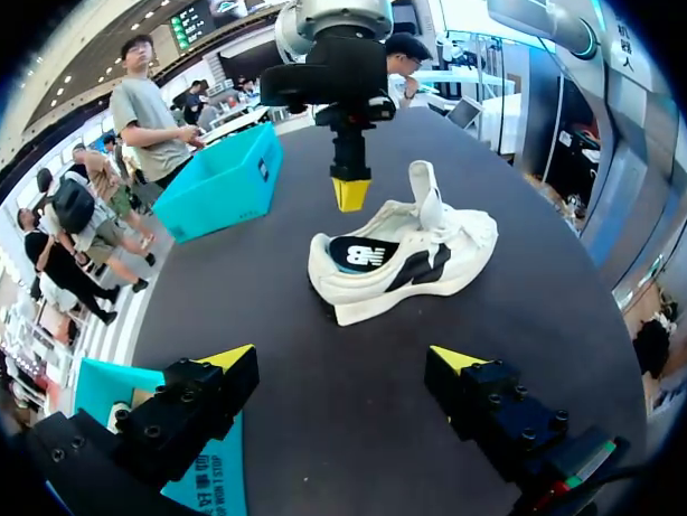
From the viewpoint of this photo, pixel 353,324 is 31.3 centimeters away.
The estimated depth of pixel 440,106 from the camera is 247.2 centimeters.
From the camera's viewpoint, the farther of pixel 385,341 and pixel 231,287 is pixel 231,287.
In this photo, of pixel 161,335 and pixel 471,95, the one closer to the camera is pixel 161,335.
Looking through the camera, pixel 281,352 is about 30.5 centimeters away.
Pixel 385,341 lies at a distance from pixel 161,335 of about 43.7 centimeters.
